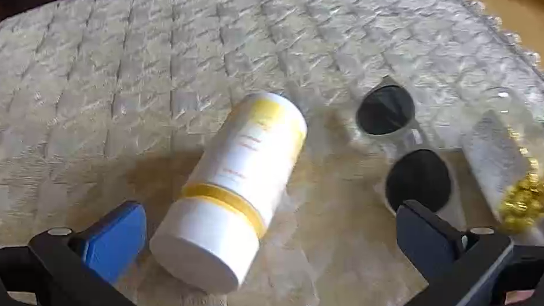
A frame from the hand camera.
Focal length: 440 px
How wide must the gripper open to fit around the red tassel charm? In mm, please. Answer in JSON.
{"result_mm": null}
Do you have the toppled white-and-yellow bottle in sight? Answer in JSON.
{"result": true}
